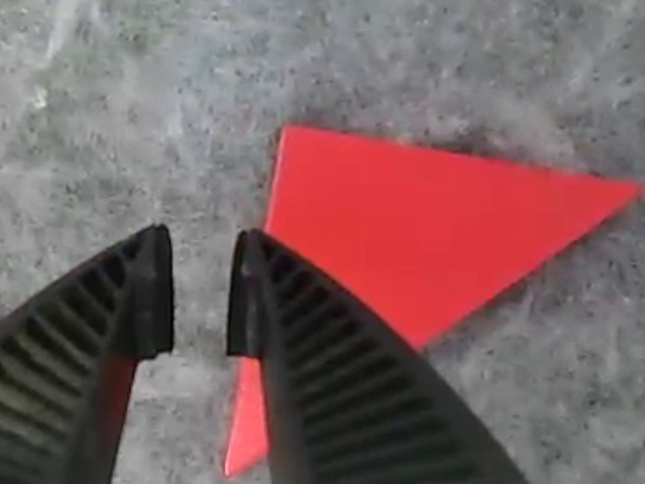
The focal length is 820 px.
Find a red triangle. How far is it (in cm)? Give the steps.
Position in the image: (435, 215)
Opposite edges: (430, 339), (461, 154)
Apparent size = √((461 − 430)² + (339 − 154)²) = 188 px
Actual size ≈ 3.5 cm
Distance = focal length × actual size / apparent size = 820 × 3.5 / 188 = 15.3 cm
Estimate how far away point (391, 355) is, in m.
0.10
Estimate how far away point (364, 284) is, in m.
0.15
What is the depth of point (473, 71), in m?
0.16
